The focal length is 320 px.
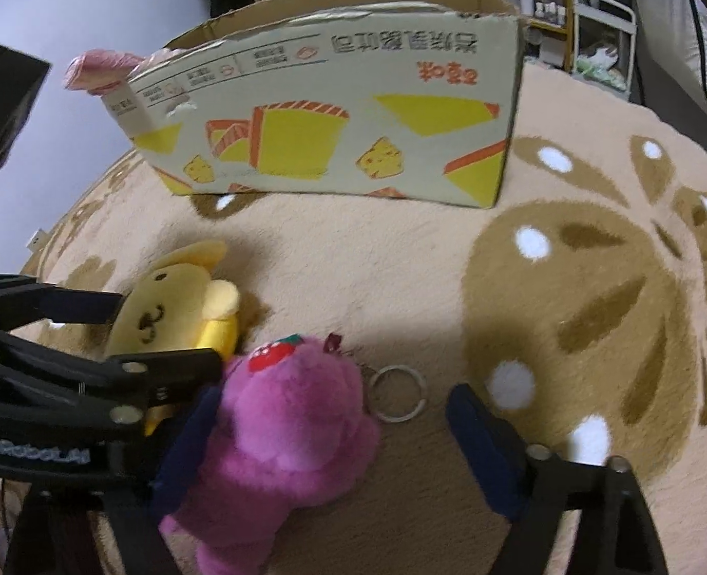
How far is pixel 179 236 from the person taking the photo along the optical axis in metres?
0.20

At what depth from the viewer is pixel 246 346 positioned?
145mm

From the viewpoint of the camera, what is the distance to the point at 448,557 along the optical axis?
8.3cm

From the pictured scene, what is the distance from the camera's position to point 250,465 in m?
0.09

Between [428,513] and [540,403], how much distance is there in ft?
0.21

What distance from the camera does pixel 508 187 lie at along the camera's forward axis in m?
0.17

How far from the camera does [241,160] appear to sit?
0.17m

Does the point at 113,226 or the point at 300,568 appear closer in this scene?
the point at 300,568

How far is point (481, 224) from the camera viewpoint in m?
0.16

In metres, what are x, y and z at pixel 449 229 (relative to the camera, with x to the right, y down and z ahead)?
(0.051, -0.031, 0.161)

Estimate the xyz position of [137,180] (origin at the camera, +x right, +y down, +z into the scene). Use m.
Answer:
(-0.225, -0.116, 0.264)

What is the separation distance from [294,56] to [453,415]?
0.15m

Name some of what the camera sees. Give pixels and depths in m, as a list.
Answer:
- pink bear [285, 423]: 0.086 m

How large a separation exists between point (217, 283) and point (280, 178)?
0.08 meters

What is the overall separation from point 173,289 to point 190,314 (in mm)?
14

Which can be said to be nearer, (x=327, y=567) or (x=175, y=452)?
(x=175, y=452)

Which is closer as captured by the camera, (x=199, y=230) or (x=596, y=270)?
(x=596, y=270)

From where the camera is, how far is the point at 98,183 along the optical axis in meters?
0.34
